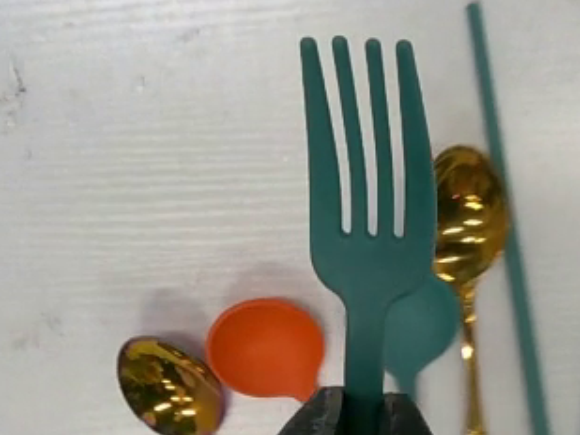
the orange spoon @ (263, 347) depth - 25.8cm.
the teal fork z-depth - 13.1cm.
estimated 3D distance, the gold spoon @ (171, 390) to the teal spoon @ (423, 321) - 9.2cm.
